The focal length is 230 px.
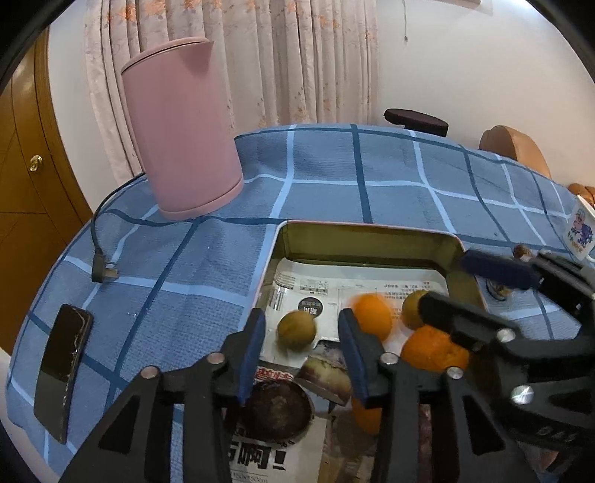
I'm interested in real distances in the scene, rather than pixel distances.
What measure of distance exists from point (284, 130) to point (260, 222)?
0.631ft

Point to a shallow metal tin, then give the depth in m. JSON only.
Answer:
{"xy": [364, 242], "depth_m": 0.181}

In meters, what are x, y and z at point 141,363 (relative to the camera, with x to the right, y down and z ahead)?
(-0.125, 0.085, 0.133)

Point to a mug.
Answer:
(580, 230)

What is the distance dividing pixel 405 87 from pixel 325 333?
2645 mm

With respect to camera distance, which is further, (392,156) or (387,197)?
(392,156)

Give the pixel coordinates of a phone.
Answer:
(63, 368)

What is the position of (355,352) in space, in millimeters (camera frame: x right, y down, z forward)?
(21, 37, 80)

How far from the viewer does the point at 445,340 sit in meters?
0.106

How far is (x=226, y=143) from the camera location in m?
0.258

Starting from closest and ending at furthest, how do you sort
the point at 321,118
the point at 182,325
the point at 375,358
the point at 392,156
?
the point at 375,358 < the point at 182,325 < the point at 392,156 < the point at 321,118

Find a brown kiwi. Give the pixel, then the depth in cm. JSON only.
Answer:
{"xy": [298, 331], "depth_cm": 13.7}

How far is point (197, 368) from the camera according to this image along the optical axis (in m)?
0.072

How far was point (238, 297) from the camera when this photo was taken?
7.00 inches

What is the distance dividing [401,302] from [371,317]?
0.058m

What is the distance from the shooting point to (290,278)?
18.9 centimetres

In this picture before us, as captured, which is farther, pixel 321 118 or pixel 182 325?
pixel 321 118

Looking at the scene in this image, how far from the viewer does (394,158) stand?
0.313 m

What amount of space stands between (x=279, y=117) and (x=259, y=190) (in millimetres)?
1132

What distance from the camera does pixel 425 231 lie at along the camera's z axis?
0.159 metres

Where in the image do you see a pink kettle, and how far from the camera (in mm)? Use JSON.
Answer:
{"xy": [182, 138], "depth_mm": 207}

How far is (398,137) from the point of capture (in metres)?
0.316
